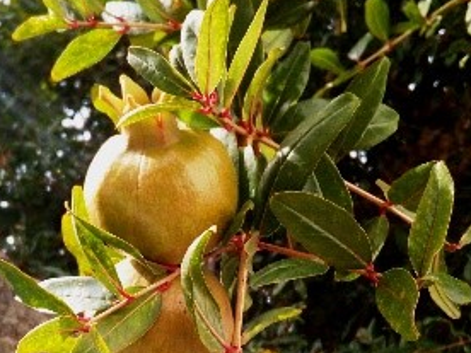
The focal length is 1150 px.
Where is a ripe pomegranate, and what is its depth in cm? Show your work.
Location: (159, 183)
Opposite edges: (108, 92), (217, 237)
Apparent size = sqrt((217 - 108)**2 + (237 - 92)**2) = 181 px
True size ~ 9.2 cm
Distance from the camera = focal length * true size / apparent size = 1150 * 9.2 / 181 = 58.5 cm
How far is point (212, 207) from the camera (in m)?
0.583
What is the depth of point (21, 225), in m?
1.628
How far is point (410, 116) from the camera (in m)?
1.437
